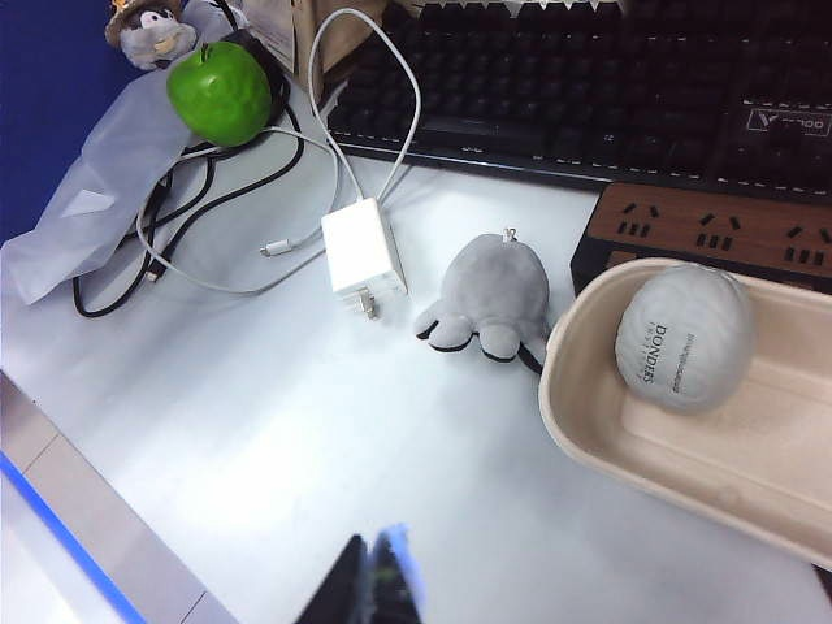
- Does the beige bowl at (780, 482) lie on the left-hand or right-hand side of the gripper? Return JSON.
- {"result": "right"}
- how far do I still have to push forward to be even with the beige bowl at (780, 482)
(in millimetres) Return JSON.
- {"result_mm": 137}
